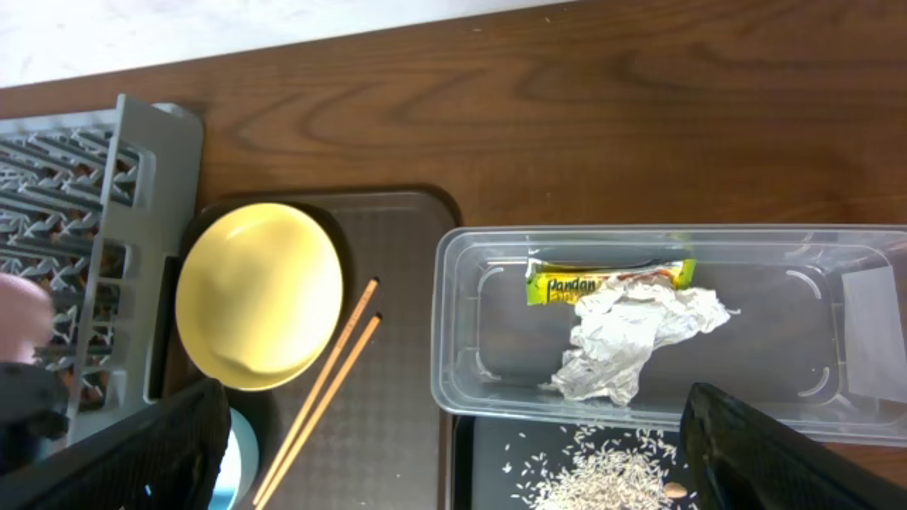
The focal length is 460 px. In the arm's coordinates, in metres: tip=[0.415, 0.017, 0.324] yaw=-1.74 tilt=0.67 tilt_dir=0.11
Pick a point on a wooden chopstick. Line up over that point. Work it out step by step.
Wooden chopstick: pixel (373, 284)
Where the gripper would land: (528, 370)
Error right in the image ~ -0.147 m
Error up in the image ~ 0.079 m
Image right, in the arm's axes = (cos(yaw), sin(yaw)) = (cos(-1.74), sin(-1.74)) = (-0.168, -0.986)
Image up, in the arm's axes = (-sin(yaw), cos(yaw)) = (0.986, -0.168)
Move = error right * image right + error up * image up = -0.147 * (-0.168, -0.986) + 0.079 * (0.986, -0.168) = (0.103, 0.132) m
Target = tip + move = (0.415, 0.017) + (0.103, 0.132) = (0.518, 0.149) m
Distance to move = sqrt(0.103**2 + 0.132**2) = 0.167 m
Lined up to begin with (within 0.02 m)? 0.167 >= 0.02, so no
